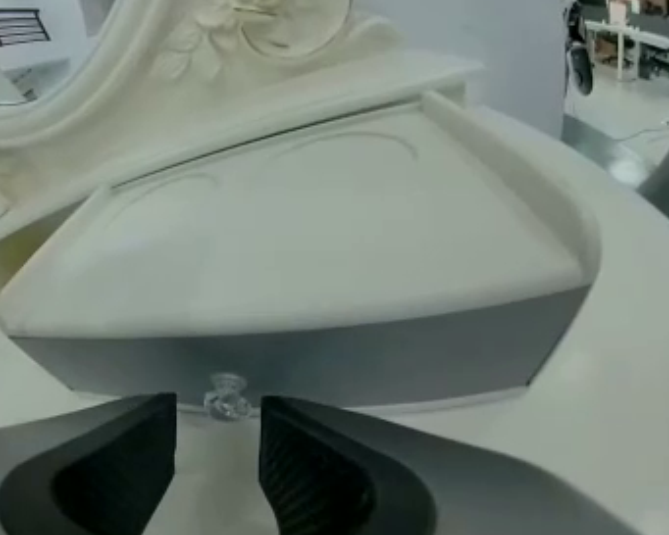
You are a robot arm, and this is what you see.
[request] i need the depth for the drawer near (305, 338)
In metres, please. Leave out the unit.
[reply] 0.088
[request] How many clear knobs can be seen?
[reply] One
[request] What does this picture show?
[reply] A gripper's two dark jaws point toward a clear knob on the front of a small drawer in a white, ornately carved piece of furniture.
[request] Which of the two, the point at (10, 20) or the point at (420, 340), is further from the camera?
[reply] point at (10, 20)
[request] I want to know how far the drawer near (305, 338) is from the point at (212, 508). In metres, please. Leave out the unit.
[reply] 0.091
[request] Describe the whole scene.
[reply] A white piece of furniture with a curved top, a small drawer compartment and a carved mirror frame fills most of the view. Two dark gripper jaws reach in from the bottom edge, on either side of a clear knob. In the upper right corner, part of a room with a pale floor and a white table is visible.
